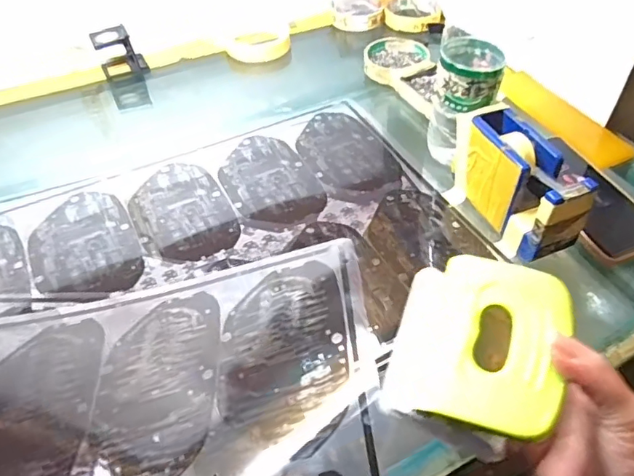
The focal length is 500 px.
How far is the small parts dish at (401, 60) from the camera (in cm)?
65.9
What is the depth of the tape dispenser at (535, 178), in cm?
44.7
